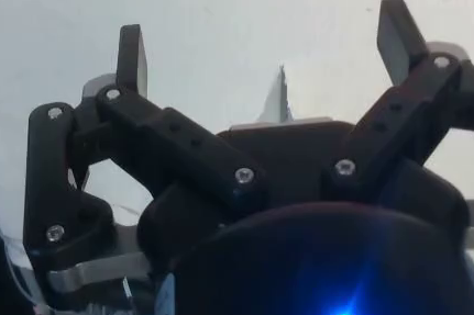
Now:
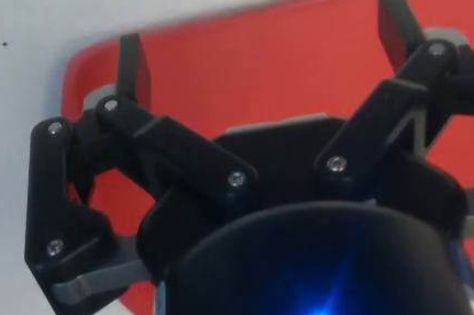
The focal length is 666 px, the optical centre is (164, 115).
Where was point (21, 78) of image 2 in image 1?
out of view
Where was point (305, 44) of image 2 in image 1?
out of view
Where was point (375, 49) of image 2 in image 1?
out of view
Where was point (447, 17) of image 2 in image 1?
out of view
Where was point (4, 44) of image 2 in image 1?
out of view
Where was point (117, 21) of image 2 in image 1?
out of view
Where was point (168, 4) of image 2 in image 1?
out of view
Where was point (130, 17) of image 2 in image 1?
out of view
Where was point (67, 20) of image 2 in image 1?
out of view
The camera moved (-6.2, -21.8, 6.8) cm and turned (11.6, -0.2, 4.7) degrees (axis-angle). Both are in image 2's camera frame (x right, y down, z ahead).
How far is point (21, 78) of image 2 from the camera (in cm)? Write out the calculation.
Same point in image 1: out of view, so can't triangulate
Depth ≈ 40.0 cm
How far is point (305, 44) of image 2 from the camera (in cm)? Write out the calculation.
Same point in image 1: out of view, so can't triangulate
Depth ≈ 38.8 cm
